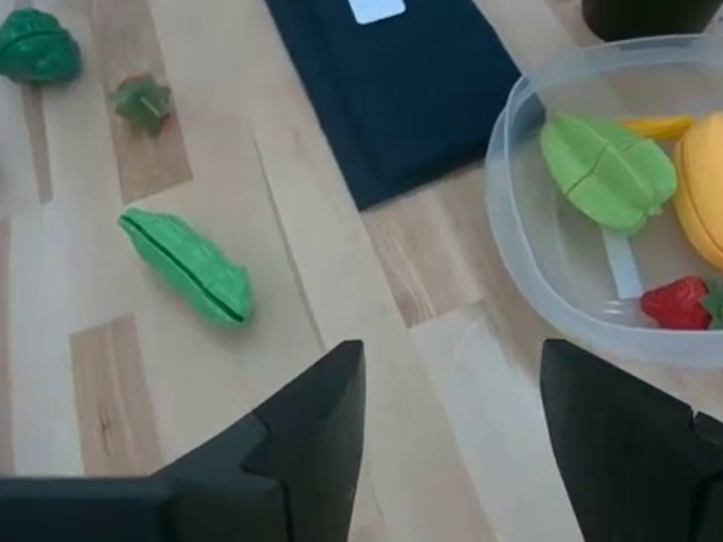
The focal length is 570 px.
Could you work out the distance between the point at (226,345) and the yellow banana @ (722,196)?
Answer: The distance separating the point at (226,345) and the yellow banana @ (722,196) is roughly 264 mm.
What's the 3D distance the point at (452,495) to the point at (403,165)?
Answer: The direct distance between the point at (452,495) and the point at (403,165) works out to 182 mm.
Is the yellow banana @ (722,196) or the point at (193,497) the nearer one?
Answer: Of the yellow banana @ (722,196) and the point at (193,497), the shallower in depth is the point at (193,497).
What's the depth to the point at (403,165)?
Answer: From where the picture was taken, the point at (403,165) is about 334 mm away.
Can you estimate how far the point at (193,497) is from the point at (361,69)?
Answer: Taking depth into account, the point at (361,69) and the point at (193,497) are 363 mm apart.
How far is the point at (475,392) from me, looking through this camera?
Answer: The point at (475,392) has a depth from the camera of 280 mm.
Is the point at (226,345) in excess of 800 mm from the lens?
Answer: No
